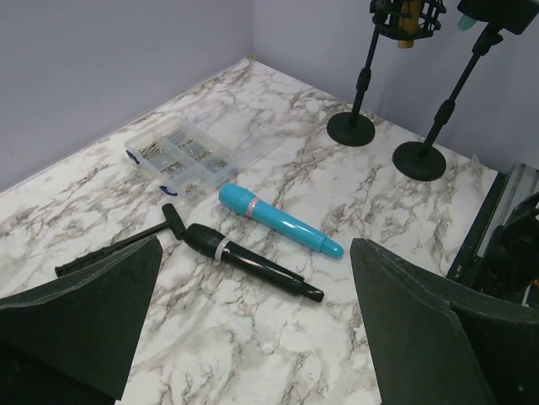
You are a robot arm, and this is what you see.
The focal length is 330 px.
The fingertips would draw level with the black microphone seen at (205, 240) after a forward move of 21.0 cm.
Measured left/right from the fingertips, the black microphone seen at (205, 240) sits 9.8 cm left.
